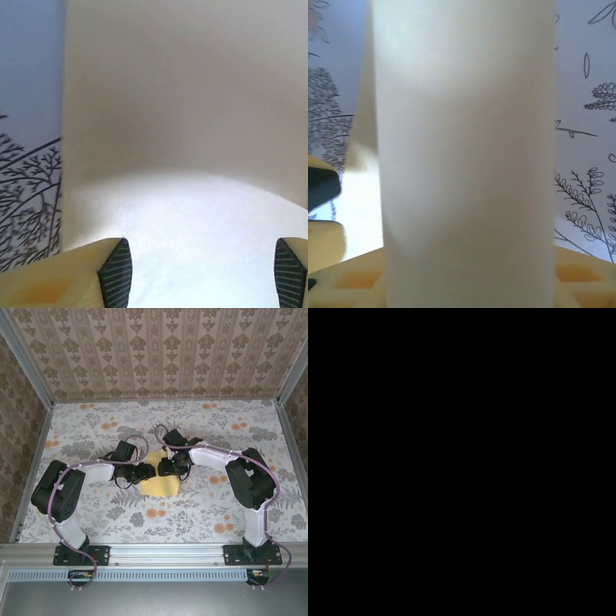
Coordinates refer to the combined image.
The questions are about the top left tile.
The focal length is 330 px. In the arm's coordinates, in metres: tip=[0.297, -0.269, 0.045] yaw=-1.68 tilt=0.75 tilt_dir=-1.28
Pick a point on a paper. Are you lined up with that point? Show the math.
Paper: at (202, 96)
Spot straight below the gripper: (147, 219)
Gap right in the picture ≈ 0.025 m
Gap up in the picture ≈ 0.041 m
Picture right, in the arm's axes = (cos(yaw), sin(yaw)) = (cos(-1.68), sin(-1.68)) = (-0.109, -0.994)
Picture up, in the arm's axes = (-sin(yaw), cos(yaw)) = (0.994, -0.109)
Move = gap right · picture right + gap up · picture up = 0.025 · (-0.109, -0.994) + 0.041 · (0.994, -0.109) = (0.038, -0.029) m
Goal = tip + move = (0.297, -0.269) + (0.038, -0.029) = (0.335, -0.298) m
Length of the move = √(0.038² + (-0.029)²) = 0.048 m
Lined up (within 0.02 m)? 0.048 ≥ 0.02, so no
